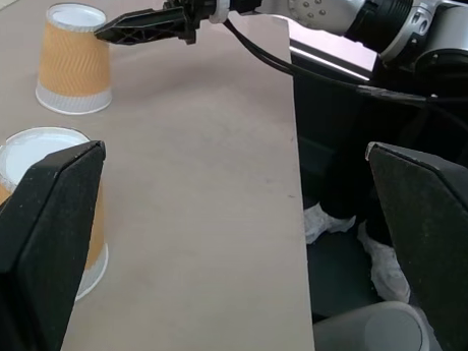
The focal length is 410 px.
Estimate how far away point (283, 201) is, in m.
0.328
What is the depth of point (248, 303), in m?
0.247
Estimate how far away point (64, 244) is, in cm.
7.5
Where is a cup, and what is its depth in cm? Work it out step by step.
Position in the image: (73, 85)
Edges: (73, 3), (73, 114)
Apparent size = 114 − 3 = 111 px
True size ≈ 10.0 cm
Depth = focal length × true size / apparent size = 410 × 10.0 / 111 = 36.9 cm
